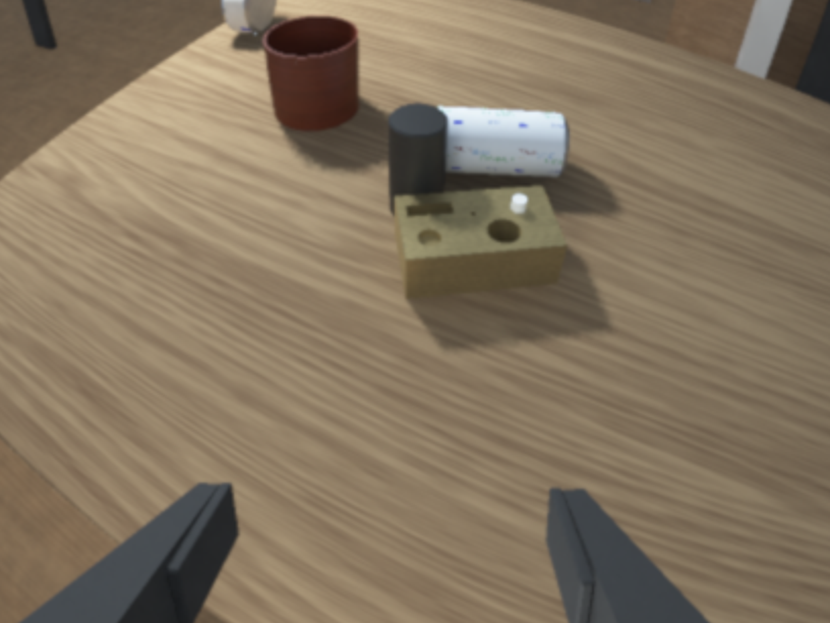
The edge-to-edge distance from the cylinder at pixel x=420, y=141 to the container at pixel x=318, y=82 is 10.9 cm.
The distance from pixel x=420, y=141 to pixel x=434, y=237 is 6.6 cm.
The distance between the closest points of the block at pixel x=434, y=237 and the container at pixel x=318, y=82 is 15.1 cm.
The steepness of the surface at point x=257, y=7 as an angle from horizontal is 90 deg.
